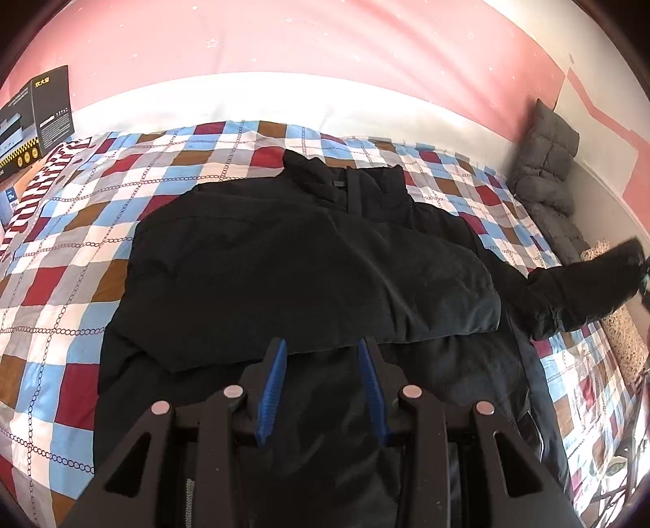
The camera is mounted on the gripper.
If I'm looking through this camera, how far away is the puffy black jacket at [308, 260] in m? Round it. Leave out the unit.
0.20
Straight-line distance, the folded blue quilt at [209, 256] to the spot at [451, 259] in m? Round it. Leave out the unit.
Can't see any folded blue quilt
